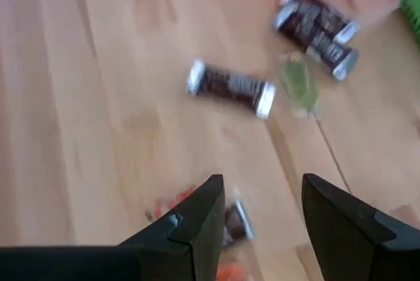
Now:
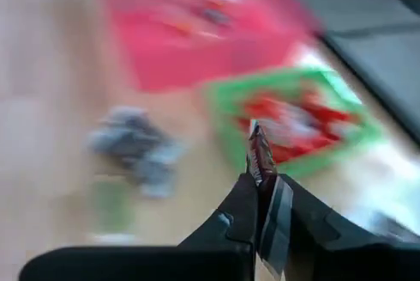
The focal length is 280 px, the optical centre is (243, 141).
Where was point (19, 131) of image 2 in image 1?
[203, 13]
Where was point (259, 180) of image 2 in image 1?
on the gripper
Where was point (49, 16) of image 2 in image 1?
out of view
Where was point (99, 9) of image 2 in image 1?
out of view
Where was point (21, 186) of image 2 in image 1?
[217, 65]
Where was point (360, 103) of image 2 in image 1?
out of view
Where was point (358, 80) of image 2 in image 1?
out of view
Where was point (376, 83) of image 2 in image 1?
out of view
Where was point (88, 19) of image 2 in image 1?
out of view
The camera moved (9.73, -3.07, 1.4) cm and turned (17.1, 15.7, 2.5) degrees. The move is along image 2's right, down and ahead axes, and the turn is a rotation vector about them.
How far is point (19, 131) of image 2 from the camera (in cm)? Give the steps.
Same point in image 1: (203, 13)
Lens distortion: small
Without the rotation = (203, 13) rotated by (-17.1, -15.7, -2.5) degrees = (122, 102)
Disparity in x = 122 - 19 = 103 px
Pixels from centre = 122 - 243 = -121 px
Depth = (focal length * move right - pixels from centre * move ahead) / disparity = (280 * 9.73 - (-121) * 1.4) / 103 = (2724.4 - (-169.4)) / 103 = 2893.8 / 103 = 28.1 cm
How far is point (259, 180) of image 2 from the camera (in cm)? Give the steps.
Same point in image 1: it moves with the camera, so can't triangulate
Estimated depth ≈ 9.5 cm
